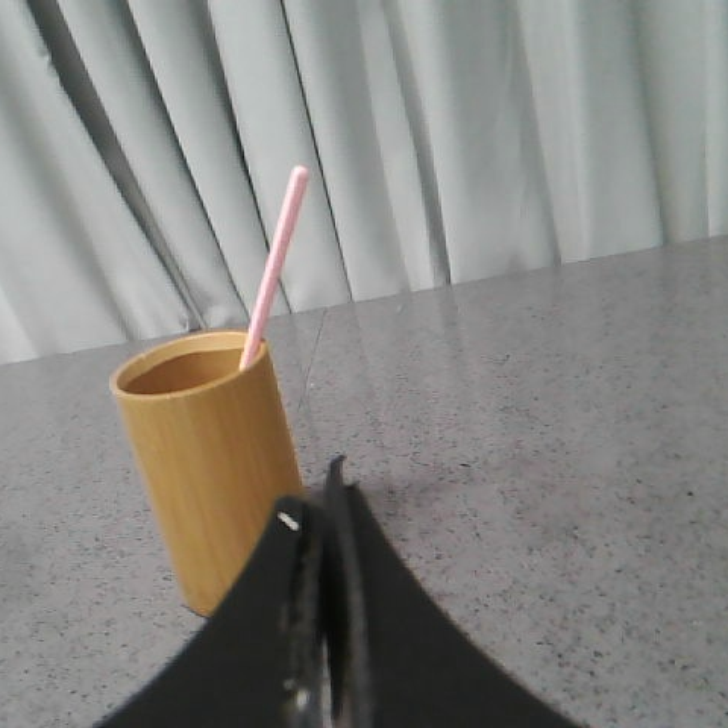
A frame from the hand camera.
If the gripper must move away from the bamboo cylinder at 205,420, should it shift right or left in this view?
right
If this photo were printed and then turned round through a full circle, which side would the bamboo cylinder at 205,420 be on, right or left?
left
